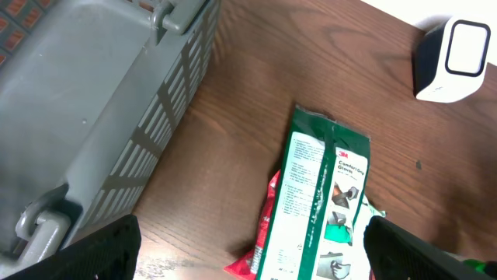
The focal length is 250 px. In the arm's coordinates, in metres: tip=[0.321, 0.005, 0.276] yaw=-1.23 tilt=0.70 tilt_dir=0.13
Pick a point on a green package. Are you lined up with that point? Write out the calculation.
Green package: at (307, 252)
Going straight down, the gripper lands at: (214, 206)
Error right in the image ≈ 0.122 m
Error up in the image ≈ -0.057 m
Image right, in the arm's axes = (cos(yaw), sin(yaw)) = (cos(-1.23), sin(-1.23)) = (0.334, -0.942)
Image up, in the arm's axes = (-sin(yaw), cos(yaw)) = (0.942, 0.334)
Move = error right × image right + error up × image up = 0.122 × (0.334, -0.942) + (-0.057) × (0.942, 0.334) = (-0.013, -0.134) m
Target = tip + move = (0.321, 0.005) + (-0.013, -0.134) = (0.308, -0.129) m
Distance to move = √((-0.013)² + (-0.134)²) = 0.135 m
Lined up (within 0.02 m)? 0.135 ≥ 0.02, so no
